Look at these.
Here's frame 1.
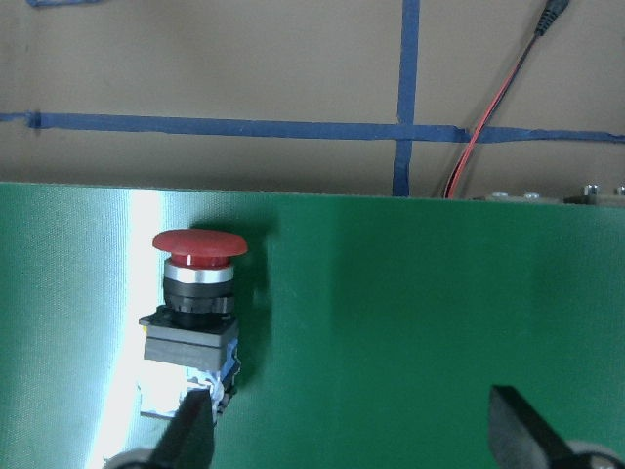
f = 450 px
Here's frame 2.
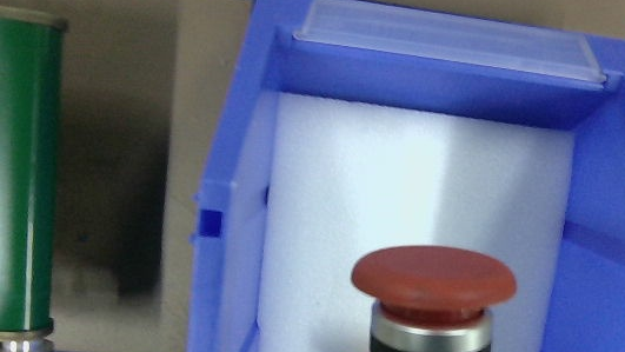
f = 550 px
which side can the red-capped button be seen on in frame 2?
right
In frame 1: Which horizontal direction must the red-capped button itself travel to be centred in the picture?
right
